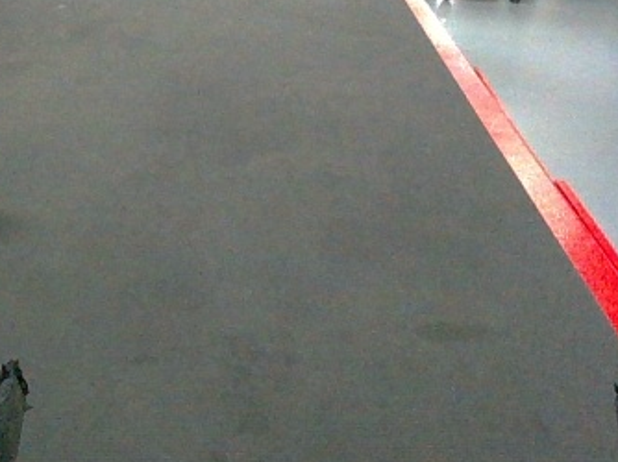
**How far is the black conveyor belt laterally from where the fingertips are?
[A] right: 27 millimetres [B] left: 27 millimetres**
A

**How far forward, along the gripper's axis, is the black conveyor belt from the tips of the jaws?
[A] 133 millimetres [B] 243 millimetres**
B

